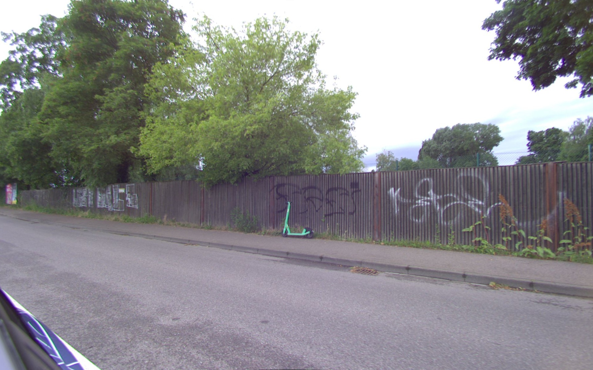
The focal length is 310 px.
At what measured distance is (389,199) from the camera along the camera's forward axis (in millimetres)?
8901

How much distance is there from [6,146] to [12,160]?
383 cm

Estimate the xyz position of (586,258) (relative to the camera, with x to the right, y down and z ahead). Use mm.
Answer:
(5935, 1474, 6220)

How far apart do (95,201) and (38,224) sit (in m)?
3.17

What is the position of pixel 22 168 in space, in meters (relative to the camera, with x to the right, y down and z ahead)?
(-17.92, -1.01, 20.47)

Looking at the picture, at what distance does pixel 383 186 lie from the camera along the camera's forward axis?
29.6 ft

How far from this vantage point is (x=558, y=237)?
6689 mm

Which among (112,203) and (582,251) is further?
(112,203)

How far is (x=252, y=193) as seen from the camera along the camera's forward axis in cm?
1193

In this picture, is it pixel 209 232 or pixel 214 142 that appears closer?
pixel 214 142

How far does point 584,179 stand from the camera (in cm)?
653

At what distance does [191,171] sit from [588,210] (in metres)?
53.0

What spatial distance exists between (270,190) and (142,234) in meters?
5.21

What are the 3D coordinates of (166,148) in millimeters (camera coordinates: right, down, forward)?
(-4300, -1198, 10548)

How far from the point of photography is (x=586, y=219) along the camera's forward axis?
6296 mm

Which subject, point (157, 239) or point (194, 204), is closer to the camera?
point (157, 239)

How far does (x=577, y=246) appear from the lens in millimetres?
6566

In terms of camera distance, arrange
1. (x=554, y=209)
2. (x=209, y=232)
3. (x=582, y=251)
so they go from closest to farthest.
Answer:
(x=582, y=251) < (x=554, y=209) < (x=209, y=232)

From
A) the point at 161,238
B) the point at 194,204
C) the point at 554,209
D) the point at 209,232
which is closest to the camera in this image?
the point at 554,209

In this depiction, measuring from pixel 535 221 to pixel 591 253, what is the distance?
1.07m

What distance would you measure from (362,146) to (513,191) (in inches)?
175

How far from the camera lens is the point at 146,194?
16171 mm

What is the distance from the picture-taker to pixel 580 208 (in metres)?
6.49
